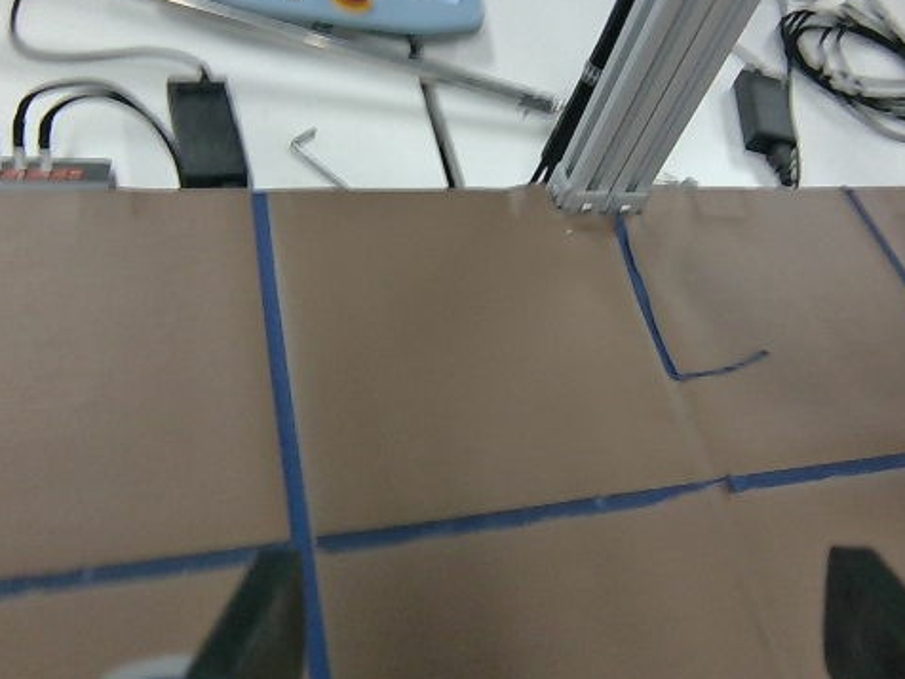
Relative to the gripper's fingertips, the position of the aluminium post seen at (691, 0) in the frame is higher.
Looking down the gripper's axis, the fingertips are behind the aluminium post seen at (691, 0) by 35.0 centimeters.
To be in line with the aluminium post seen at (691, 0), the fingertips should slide 8.8 centimeters to the right.
